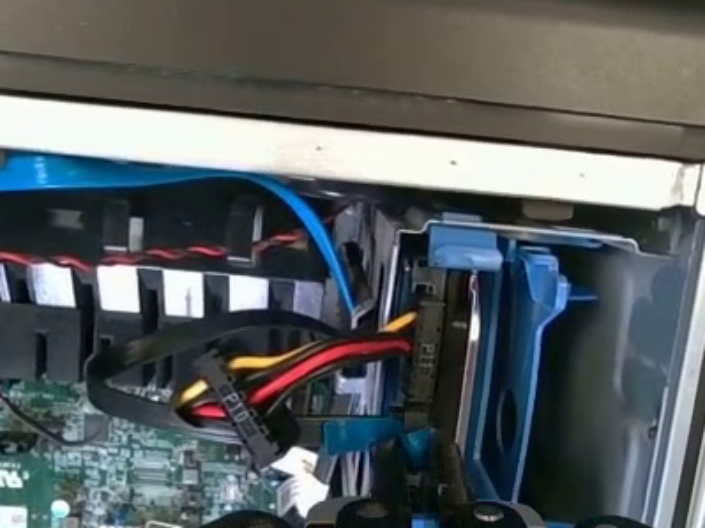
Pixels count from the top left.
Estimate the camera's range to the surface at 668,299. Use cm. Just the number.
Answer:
17.3
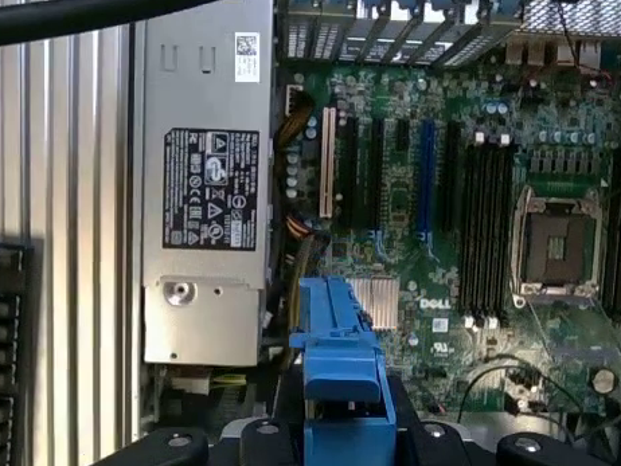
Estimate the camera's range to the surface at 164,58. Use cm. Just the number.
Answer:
27.7
